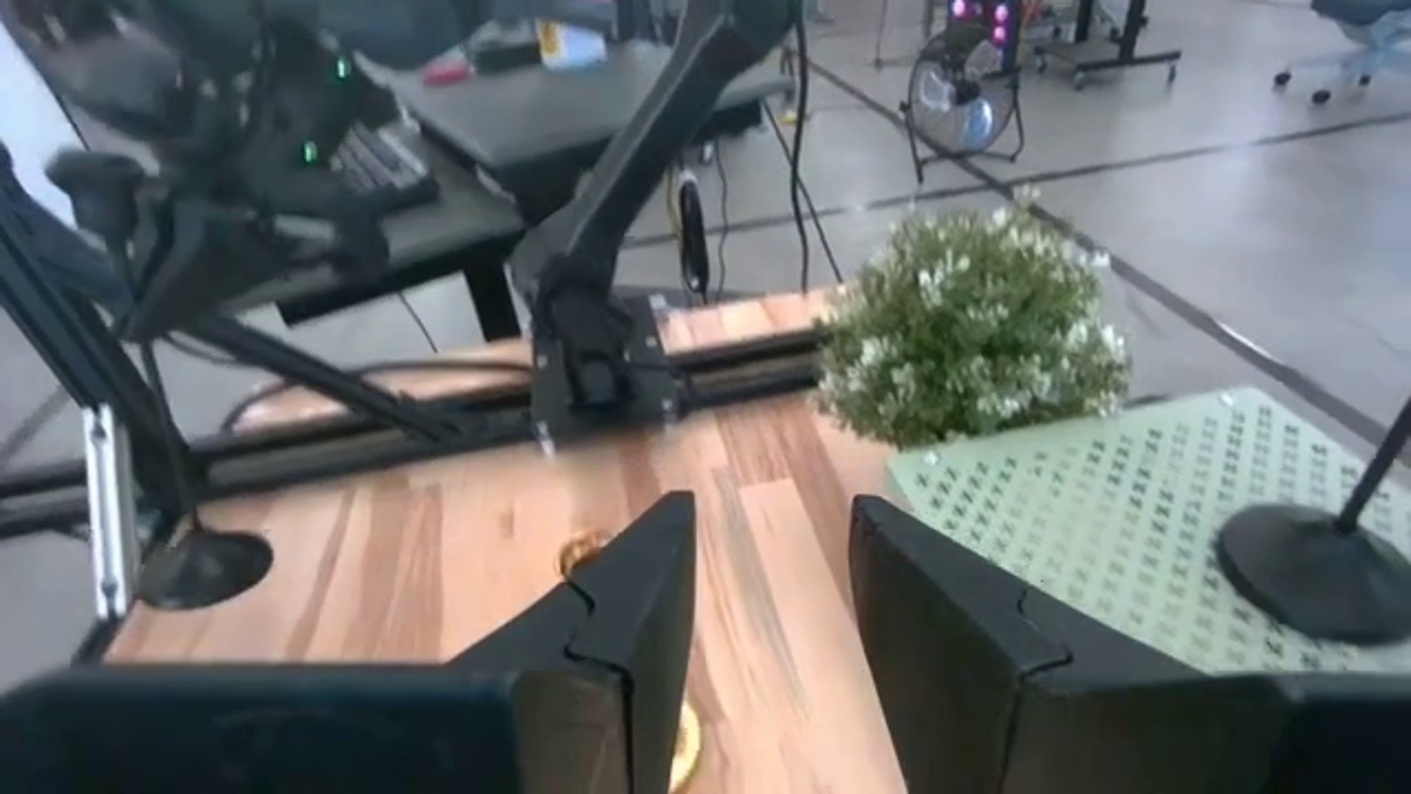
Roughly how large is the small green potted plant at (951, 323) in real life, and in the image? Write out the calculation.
Physical span ~ 15.4 cm
Edges: (826, 346), (1099, 297)
Span in the image = sqrt((1099 - 826)**2 + (346 - 297)**2) = 277 px
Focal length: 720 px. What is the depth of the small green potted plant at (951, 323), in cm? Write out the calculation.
Distance = focal length * physical span / span in the image = 720 * 15.4 / 277 = 40.0 cm
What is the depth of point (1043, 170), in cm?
311.4
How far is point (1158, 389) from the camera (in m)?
1.91
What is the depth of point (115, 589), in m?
0.52
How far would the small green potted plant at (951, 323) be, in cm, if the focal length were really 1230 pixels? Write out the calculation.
Distance = focal length * physical span / span in the image = 1230 * 15.4 / 277 = 68.4 cm
